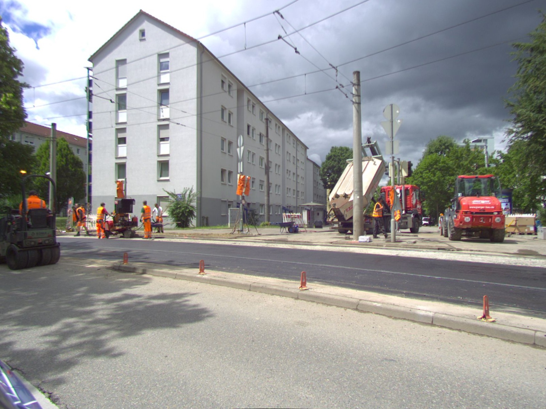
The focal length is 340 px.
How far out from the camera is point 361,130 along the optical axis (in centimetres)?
1367

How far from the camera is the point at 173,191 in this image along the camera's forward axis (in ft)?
86.1

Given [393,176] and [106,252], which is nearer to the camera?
[106,252]

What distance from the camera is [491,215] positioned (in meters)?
12.6

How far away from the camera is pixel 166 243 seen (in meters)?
14.8

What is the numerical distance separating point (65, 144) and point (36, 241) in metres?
57.7

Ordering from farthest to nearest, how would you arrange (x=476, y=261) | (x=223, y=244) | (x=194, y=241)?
(x=194, y=241) > (x=223, y=244) > (x=476, y=261)

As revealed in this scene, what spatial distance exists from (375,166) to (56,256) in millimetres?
15383

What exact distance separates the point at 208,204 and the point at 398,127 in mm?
18091

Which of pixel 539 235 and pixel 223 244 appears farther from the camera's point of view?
pixel 539 235

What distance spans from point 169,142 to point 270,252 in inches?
713

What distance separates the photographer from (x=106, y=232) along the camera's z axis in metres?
17.1

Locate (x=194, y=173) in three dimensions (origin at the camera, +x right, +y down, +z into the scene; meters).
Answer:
(-5.94, -2.27, 25.75)

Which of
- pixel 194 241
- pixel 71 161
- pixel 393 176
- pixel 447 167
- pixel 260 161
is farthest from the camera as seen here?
pixel 71 161

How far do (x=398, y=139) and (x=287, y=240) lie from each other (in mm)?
6273

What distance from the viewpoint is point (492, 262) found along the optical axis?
848 cm

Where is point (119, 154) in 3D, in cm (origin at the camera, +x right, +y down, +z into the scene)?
(-1260, -398, 2791)

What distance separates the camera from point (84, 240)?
1631 cm

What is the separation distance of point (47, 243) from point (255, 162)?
30472 millimetres

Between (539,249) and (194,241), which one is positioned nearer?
(539,249)

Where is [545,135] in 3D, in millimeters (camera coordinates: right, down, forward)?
(22169, -5487, 27732)

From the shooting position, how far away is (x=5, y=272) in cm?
841

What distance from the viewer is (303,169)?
215 feet
